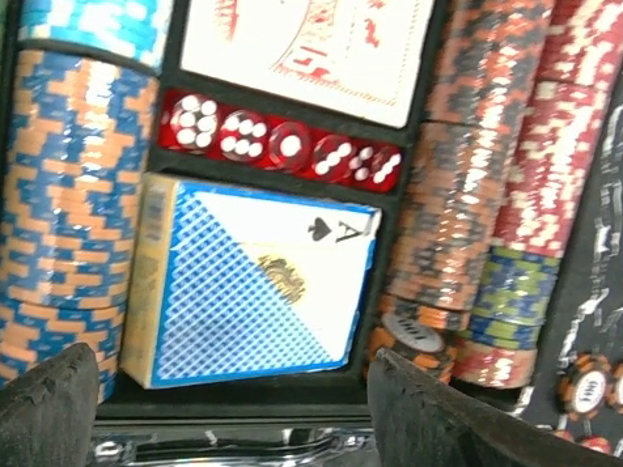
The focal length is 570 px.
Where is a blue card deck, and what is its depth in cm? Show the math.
Location: (251, 288)
Opposite edges: (237, 378), (266, 190)
Size in the image = sqrt((266 - 237)^2 + (378 - 190)^2) = 190 px
Real size: about 6.5 cm
Depth = focal length * real size / size in the image = 570 * 6.5 / 190 = 19.5 cm
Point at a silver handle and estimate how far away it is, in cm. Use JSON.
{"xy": [223, 454], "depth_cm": 24.7}
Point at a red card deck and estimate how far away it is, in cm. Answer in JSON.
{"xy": [310, 33], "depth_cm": 18.9}
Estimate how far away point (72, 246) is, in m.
0.155
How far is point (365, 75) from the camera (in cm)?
20.2
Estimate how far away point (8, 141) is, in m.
0.154
